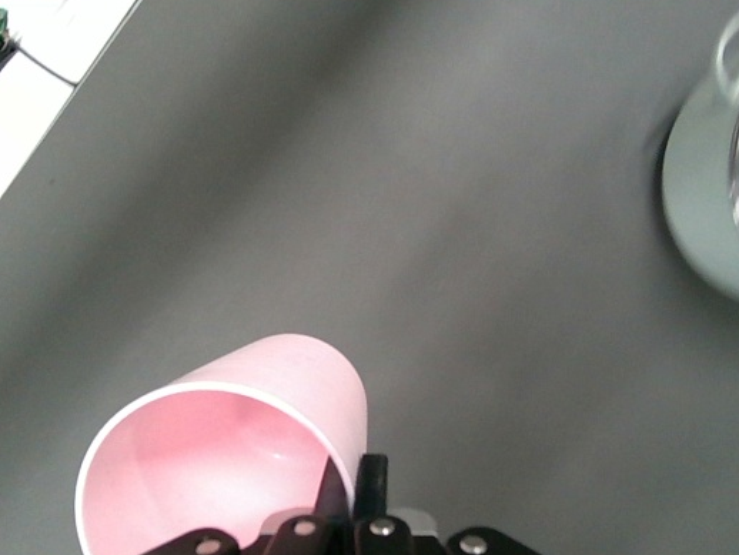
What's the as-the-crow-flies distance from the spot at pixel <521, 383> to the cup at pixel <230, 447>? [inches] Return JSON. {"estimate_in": 16.4}
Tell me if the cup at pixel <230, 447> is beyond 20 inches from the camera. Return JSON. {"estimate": false}
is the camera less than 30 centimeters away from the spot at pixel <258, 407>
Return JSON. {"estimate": true}
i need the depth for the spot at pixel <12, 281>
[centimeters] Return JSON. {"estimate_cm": 58.5}
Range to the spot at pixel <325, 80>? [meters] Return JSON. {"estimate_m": 0.546}
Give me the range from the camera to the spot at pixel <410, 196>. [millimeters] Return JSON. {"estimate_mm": 549}
